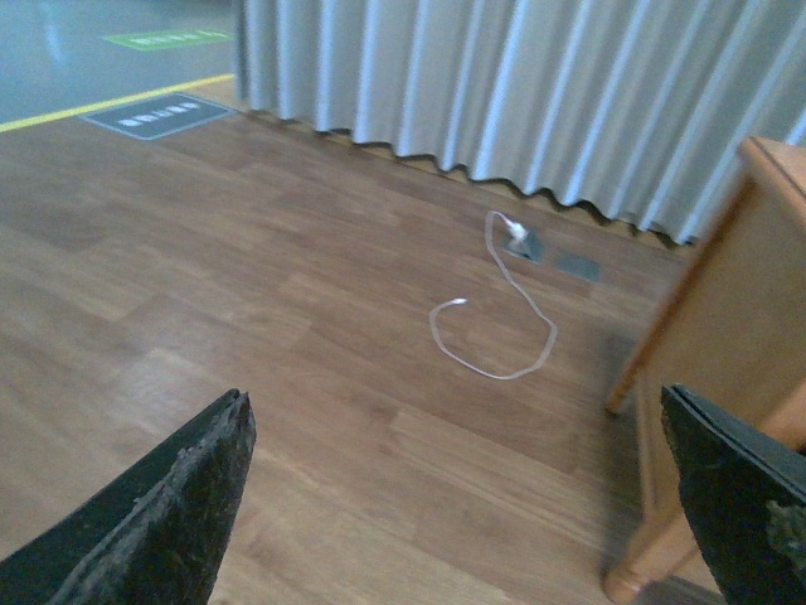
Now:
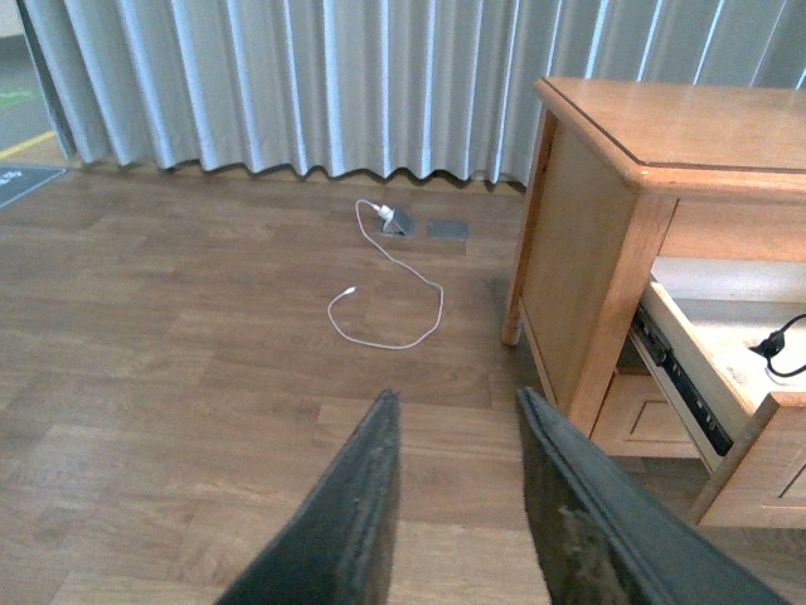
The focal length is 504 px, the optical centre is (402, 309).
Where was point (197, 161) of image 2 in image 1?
[349, 132]
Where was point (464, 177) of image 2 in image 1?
[609, 214]
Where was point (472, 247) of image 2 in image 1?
[598, 292]
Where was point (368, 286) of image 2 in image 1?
[478, 302]
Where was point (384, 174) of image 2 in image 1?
[526, 190]
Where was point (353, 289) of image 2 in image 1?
[462, 300]
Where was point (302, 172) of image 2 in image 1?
[445, 167]
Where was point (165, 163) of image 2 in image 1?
[320, 126]
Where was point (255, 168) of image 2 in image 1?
[400, 152]
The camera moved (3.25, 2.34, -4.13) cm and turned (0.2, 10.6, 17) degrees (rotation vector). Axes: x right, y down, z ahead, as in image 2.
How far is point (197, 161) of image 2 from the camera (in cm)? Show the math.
Match in image 1: (349, 132)
Lens distortion: small
Without the rotation = (349, 132) rotated by (-0.2, -10.6, -17) degrees = (201, 164)
Disparity in x = 201 - 197 = 4 px, too small to triangulate
Depth by eye ≈ 184.3 cm
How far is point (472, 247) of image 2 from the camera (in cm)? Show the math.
Match in image 1: (598, 292)
Lens distortion: small
Without the rotation = (598, 292) rotated by (-0.2, -10.6, -17) degrees = (486, 254)
Disparity in x = 486 - 472 = 14 px
Pixels from centre = 486 - 402 = 84 px
Depth = (focal length × move right - pixels from centre × move ahead) / disparity = (504 × 3.25 - 84 × (-4.13)) / 14 = (1638 - (-346.92)) / 14 = 1984.92 / 14 = 141.8 cm
